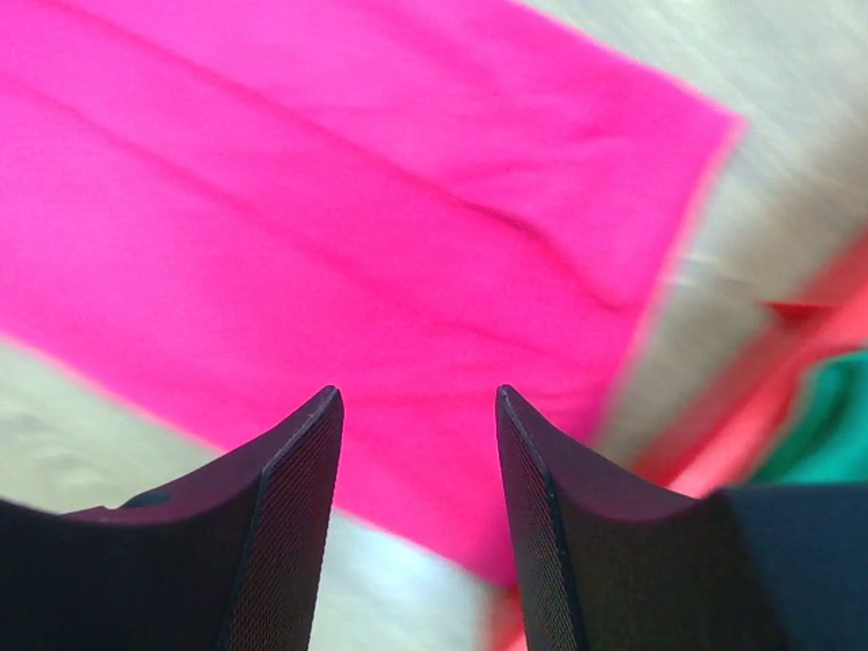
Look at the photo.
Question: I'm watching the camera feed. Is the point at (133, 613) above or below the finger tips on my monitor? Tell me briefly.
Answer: The point at (133, 613) appears below the finger tips in the picture.

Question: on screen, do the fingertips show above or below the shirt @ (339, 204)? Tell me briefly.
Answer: In the image, the fingertips are below the shirt @ (339, 204).

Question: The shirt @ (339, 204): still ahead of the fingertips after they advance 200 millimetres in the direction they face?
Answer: no

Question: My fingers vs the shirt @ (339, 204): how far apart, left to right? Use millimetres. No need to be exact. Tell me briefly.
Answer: Just about 39 millimetres left.

